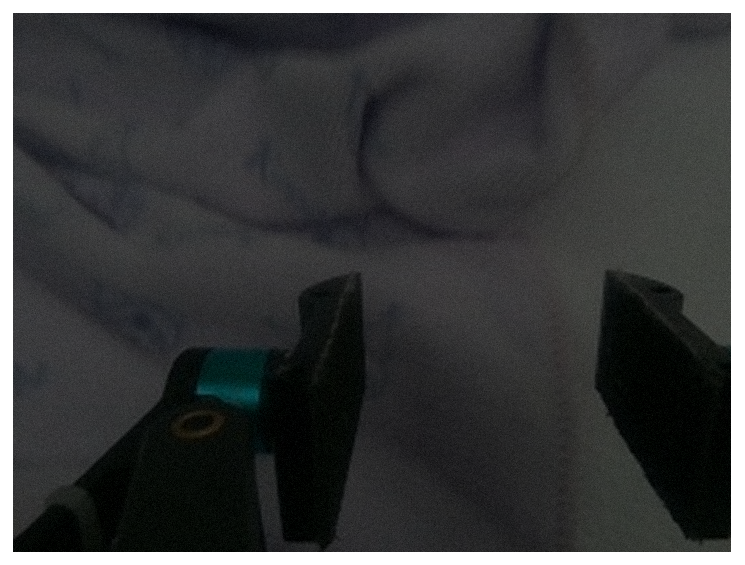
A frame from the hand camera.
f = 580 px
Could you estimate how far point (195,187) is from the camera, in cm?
16.4 centimetres.

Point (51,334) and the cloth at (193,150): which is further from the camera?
The cloth at (193,150).

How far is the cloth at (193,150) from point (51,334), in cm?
6.0 centimetres.

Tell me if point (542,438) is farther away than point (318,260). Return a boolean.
False

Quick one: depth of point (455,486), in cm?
10.9 centimetres.

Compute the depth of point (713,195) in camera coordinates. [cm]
15.1 centimetres.

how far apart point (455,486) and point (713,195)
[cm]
10.8 centimetres.

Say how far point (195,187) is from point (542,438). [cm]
11.2 centimetres.

